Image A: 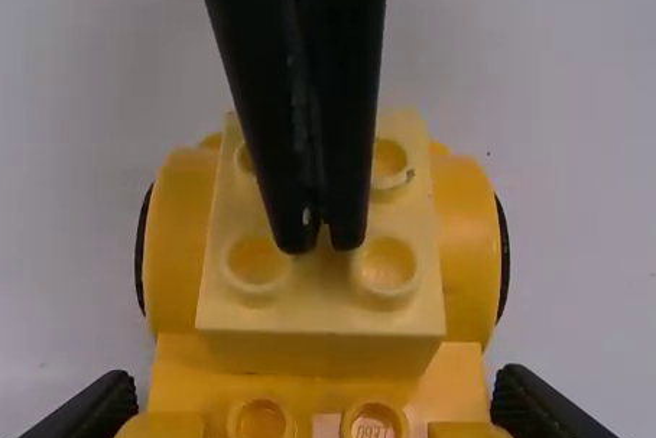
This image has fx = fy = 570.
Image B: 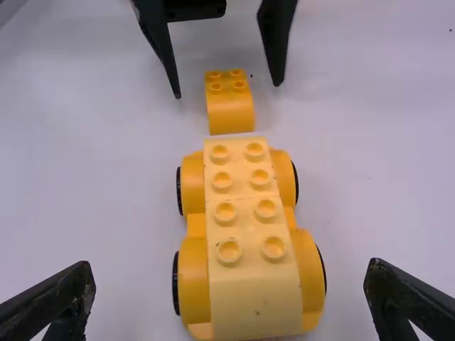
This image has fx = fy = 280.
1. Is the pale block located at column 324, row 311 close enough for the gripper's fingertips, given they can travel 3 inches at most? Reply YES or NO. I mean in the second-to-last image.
YES.
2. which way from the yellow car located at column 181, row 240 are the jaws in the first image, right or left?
Right.
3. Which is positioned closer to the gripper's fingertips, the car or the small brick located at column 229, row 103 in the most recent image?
The car.
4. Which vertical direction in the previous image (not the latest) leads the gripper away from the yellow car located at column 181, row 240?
Down.
